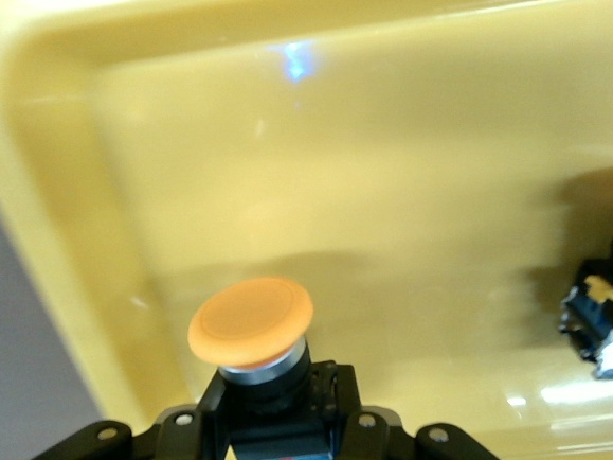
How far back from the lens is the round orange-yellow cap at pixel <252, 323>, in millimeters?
About 124 millimeters.
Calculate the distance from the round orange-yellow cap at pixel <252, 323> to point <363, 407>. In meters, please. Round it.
About 0.04 meters.
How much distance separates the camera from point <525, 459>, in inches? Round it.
About 8 inches.
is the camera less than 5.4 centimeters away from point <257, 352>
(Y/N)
N.
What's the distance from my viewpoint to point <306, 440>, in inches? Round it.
About 5 inches.
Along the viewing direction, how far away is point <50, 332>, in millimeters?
About 183 millimeters.
